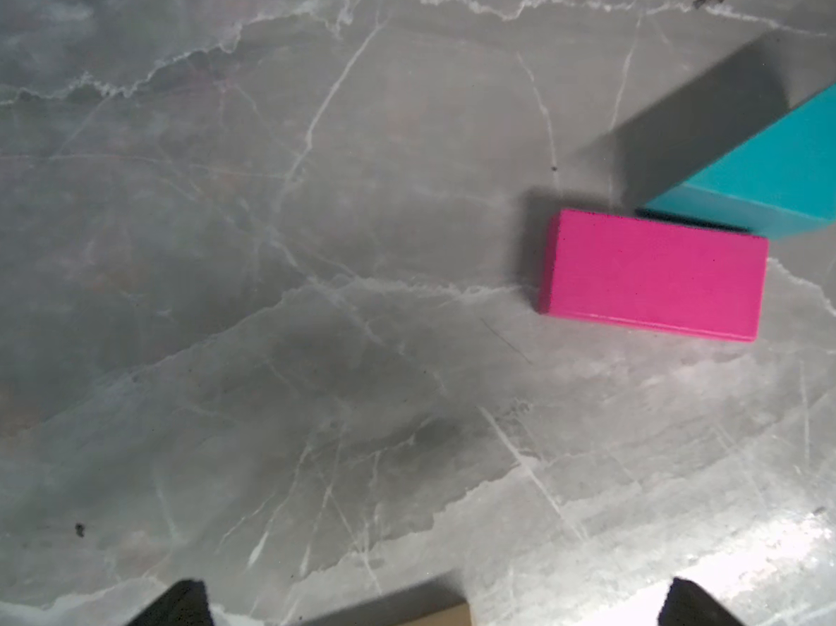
Which way do you tap the teal block near (773, 187), left or right in this view, to close the gap between it and the magenta block near (637, 273)?
=> Left.
A pointer held at the magenta block near (637, 273) should indicate the teal block near (773, 187). Which way in the image does it aim horizontally, left or right?
=> Right.
